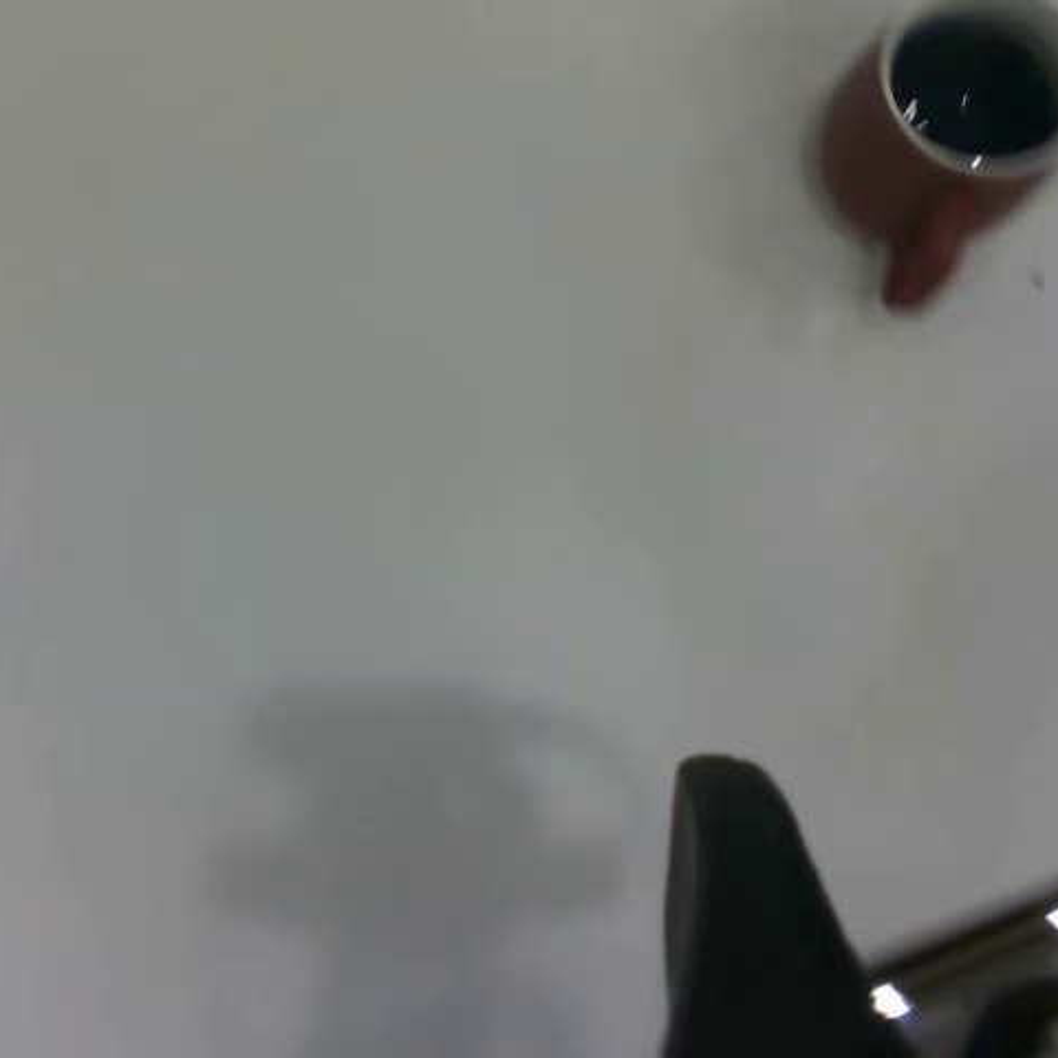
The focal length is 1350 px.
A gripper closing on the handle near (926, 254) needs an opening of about 23 millimeters.
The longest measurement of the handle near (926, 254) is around 52 millimeters.
